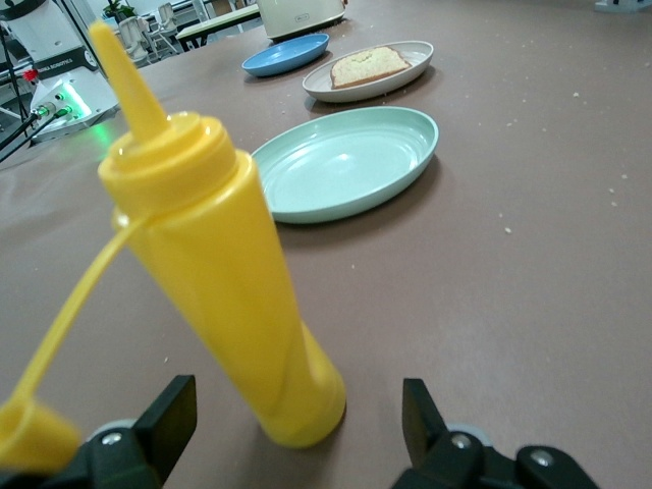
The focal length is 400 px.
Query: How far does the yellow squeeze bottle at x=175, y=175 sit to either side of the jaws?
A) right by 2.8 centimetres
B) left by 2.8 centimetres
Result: B
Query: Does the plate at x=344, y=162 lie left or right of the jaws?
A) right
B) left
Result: A
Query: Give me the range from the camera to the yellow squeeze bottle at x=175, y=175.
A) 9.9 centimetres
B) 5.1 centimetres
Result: A
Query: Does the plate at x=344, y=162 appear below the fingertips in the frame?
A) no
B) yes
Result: A
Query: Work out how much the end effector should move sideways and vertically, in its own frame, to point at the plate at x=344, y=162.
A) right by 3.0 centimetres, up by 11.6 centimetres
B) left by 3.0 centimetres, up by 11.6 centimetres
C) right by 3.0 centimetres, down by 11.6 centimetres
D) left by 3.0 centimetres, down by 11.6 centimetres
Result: A
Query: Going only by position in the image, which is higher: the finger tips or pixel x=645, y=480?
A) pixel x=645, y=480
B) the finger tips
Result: B
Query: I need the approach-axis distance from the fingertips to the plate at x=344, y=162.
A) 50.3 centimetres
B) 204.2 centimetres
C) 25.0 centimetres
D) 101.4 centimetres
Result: C
